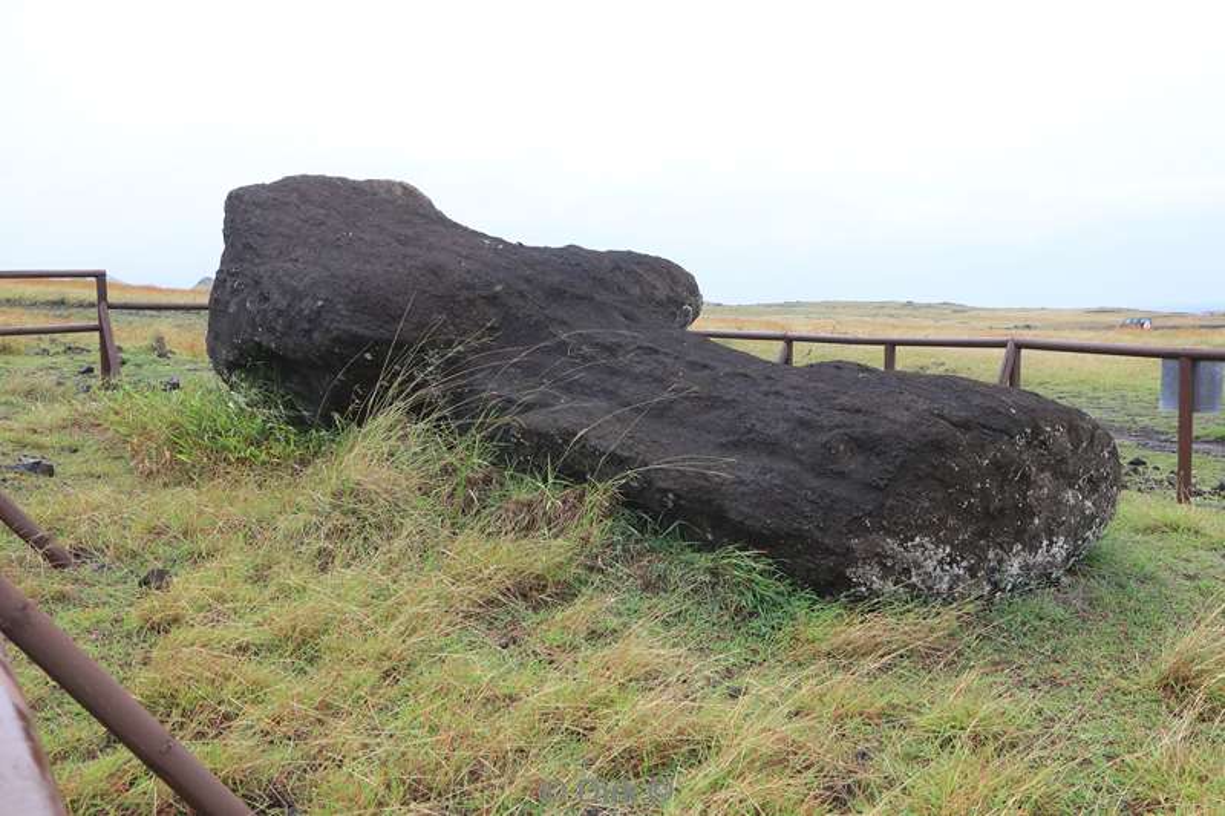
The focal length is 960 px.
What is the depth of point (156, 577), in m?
3.764
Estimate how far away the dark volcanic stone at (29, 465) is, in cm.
540.4
